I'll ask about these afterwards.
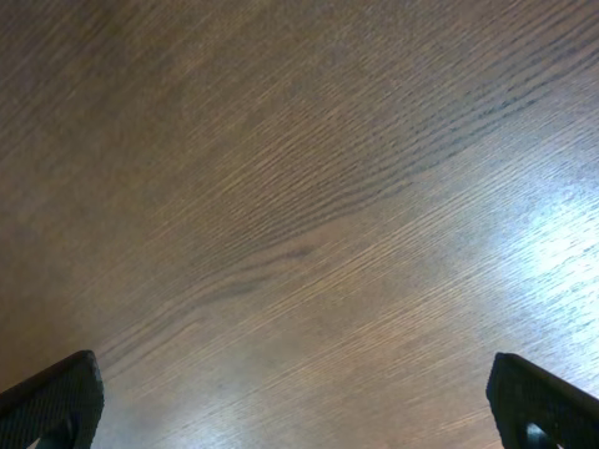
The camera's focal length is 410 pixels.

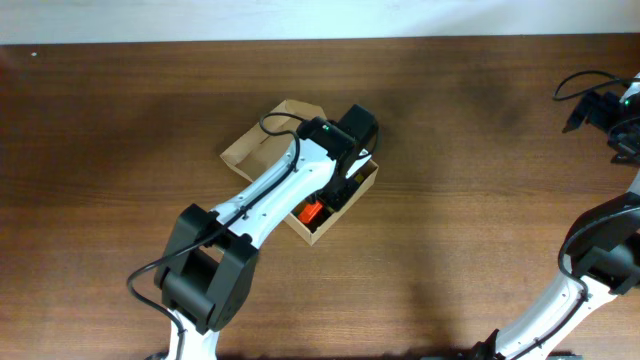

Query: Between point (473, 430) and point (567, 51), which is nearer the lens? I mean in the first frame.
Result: Looks like point (567, 51).
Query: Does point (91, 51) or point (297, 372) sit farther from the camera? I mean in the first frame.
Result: Point (297, 372) is further.
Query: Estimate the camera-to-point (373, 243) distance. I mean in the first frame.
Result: I'd estimate 10.5 inches.
